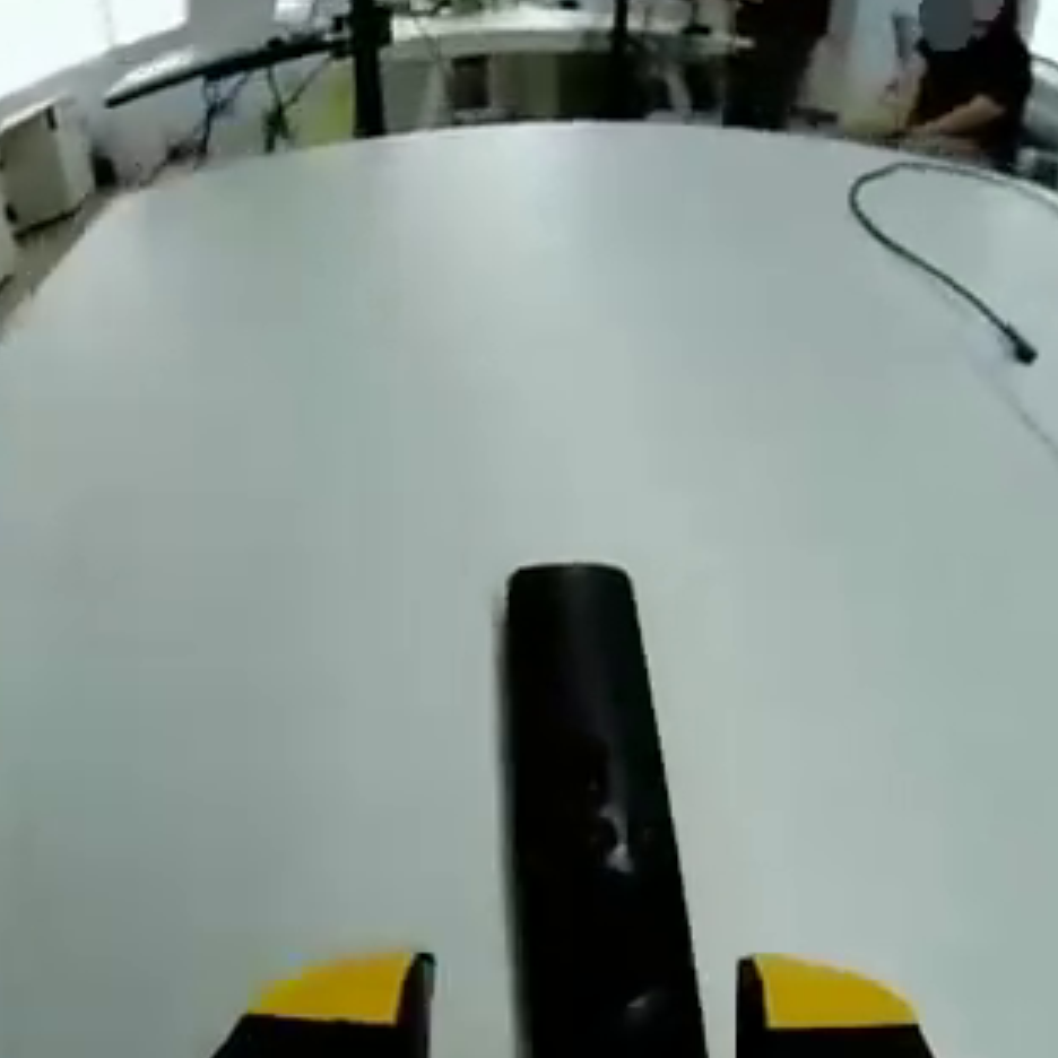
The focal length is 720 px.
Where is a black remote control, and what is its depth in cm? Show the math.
Location: (601, 846)
Endpoints: (511, 858), (672, 835)
Size in pixels = √((672 − 511)² + (858 − 835)²) = 163 px
Real size ≈ 3.9 cm
Distance from the camera = focal length × real size / size in pixels = 720 × 3.9 / 163 = 17.2 cm
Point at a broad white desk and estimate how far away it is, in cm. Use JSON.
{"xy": [167, 513], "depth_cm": 24.7}
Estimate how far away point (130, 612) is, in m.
0.22
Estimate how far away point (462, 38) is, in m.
1.40
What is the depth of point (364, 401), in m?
0.29
